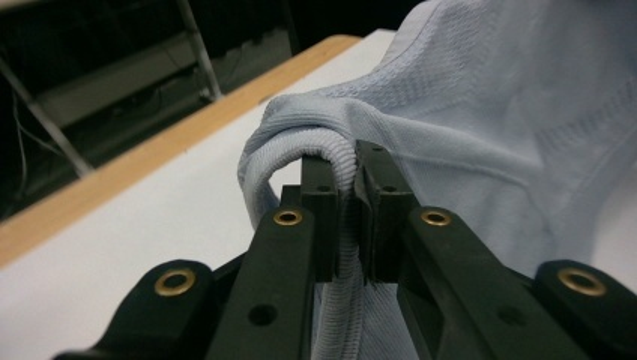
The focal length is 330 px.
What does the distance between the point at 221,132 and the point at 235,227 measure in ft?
0.50

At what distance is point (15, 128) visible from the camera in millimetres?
1258

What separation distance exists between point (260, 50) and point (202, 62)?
2.479ft

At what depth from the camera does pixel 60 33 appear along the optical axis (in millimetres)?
1252

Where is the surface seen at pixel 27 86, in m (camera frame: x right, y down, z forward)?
(-1.101, -0.356, 1.225)

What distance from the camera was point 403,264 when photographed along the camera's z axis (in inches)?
2.99

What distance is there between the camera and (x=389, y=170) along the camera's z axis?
0.09m

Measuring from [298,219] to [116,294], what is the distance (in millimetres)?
232

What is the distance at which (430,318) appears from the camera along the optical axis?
0.07 m

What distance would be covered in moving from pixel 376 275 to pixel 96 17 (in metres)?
1.70

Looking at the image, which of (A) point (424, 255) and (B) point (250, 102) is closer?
(A) point (424, 255)

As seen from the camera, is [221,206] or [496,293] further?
[221,206]

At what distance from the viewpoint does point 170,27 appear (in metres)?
1.57

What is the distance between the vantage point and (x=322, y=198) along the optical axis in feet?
0.27

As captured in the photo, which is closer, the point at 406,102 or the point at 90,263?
the point at 406,102

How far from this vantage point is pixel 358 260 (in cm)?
9.2

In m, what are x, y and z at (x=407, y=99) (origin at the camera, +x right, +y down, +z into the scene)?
(0.037, -0.033, 0.134)
